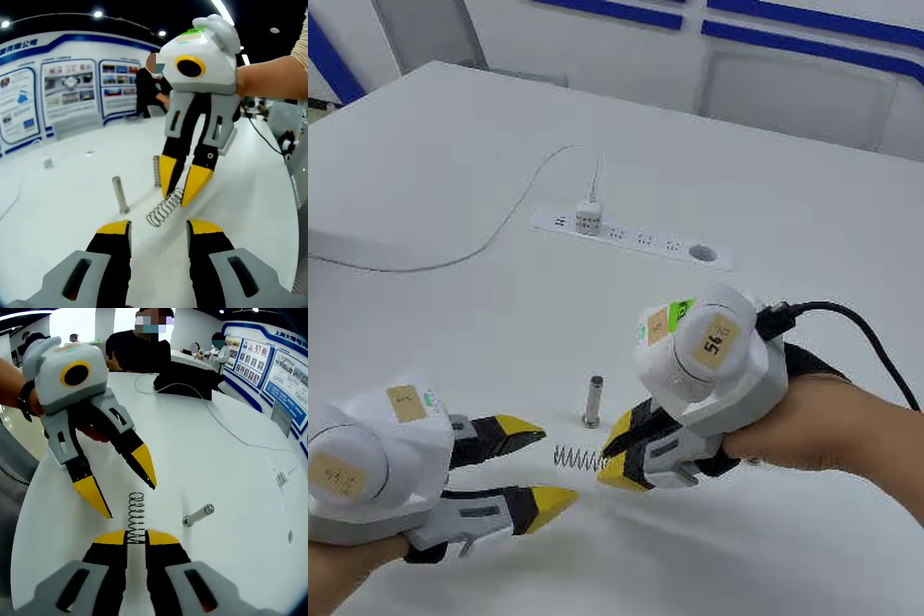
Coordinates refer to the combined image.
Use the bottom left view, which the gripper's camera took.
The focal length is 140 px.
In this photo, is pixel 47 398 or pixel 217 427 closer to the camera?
pixel 47 398

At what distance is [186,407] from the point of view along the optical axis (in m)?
0.373

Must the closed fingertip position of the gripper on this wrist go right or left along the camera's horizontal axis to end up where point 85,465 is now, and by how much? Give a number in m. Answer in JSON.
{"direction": "left", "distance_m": 0.053}

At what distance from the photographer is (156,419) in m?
0.303

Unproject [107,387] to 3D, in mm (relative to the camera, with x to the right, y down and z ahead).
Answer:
(-55, -93, 143)

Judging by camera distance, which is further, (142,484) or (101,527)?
(142,484)

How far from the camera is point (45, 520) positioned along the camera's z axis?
128mm

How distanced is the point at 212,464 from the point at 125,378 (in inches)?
18.17

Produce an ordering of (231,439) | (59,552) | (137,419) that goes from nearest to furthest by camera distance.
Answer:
1. (59,552)
2. (137,419)
3. (231,439)

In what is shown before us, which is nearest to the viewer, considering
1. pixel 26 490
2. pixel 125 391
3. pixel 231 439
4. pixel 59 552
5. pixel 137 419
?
pixel 59 552

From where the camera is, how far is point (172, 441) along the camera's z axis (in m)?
0.266

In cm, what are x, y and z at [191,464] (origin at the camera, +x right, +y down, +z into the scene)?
(6.8, 0.4, 23.9)

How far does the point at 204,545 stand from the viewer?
155mm

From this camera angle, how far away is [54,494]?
15.5 cm

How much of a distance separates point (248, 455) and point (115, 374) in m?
0.586

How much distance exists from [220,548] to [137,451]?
183 mm

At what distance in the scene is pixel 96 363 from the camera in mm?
90

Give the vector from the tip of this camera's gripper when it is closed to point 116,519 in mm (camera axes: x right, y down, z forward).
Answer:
(-35, 8, 35)

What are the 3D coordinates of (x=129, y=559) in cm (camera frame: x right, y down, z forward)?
(-2.6, 11.7, 13.0)

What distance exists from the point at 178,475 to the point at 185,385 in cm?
35.4

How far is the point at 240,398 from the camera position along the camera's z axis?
7.720 ft

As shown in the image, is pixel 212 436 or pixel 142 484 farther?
pixel 212 436

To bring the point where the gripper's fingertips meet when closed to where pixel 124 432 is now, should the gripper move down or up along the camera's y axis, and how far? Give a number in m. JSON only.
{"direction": "up", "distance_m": 0.098}

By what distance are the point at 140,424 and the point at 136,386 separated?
0.226 meters

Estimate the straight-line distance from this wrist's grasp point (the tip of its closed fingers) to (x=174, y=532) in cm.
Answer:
6.2

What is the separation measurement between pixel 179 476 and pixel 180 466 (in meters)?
0.020

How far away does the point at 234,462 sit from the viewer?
27.0cm
